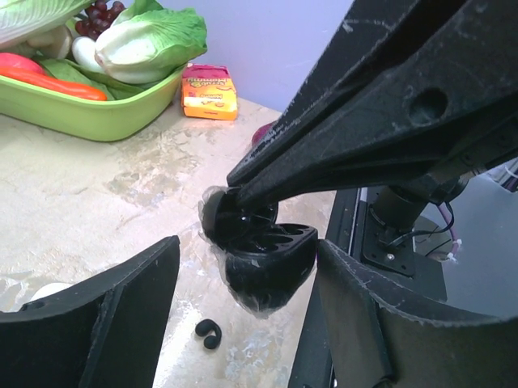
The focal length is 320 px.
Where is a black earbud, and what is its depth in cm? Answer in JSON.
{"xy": [205, 326], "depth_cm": 29.5}
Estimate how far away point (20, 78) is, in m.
0.419
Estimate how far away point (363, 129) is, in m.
0.087
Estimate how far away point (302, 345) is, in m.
0.312
